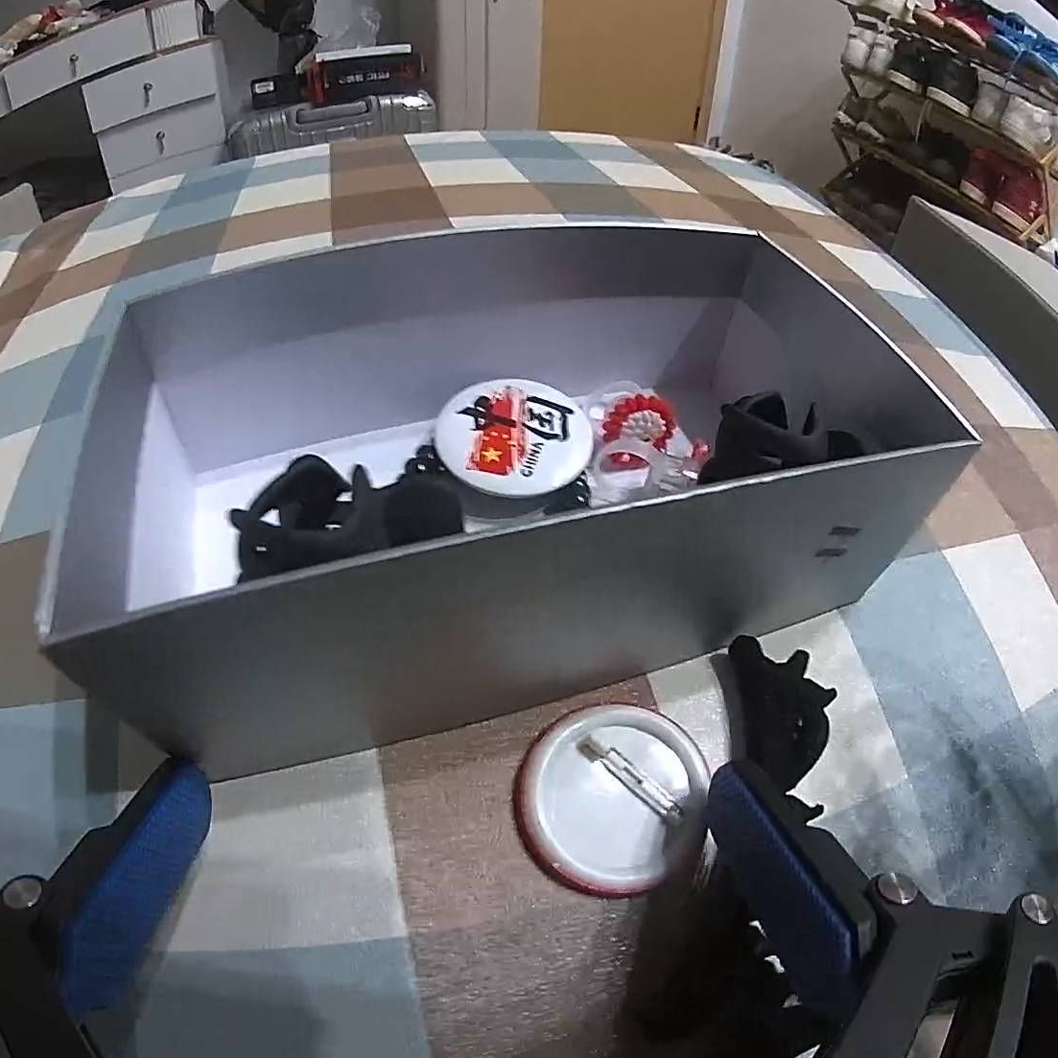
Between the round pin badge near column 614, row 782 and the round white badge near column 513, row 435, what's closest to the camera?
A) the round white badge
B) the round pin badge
B)
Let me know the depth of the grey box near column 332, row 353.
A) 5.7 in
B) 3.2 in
A)
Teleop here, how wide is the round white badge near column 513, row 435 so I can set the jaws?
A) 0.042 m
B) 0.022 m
A)
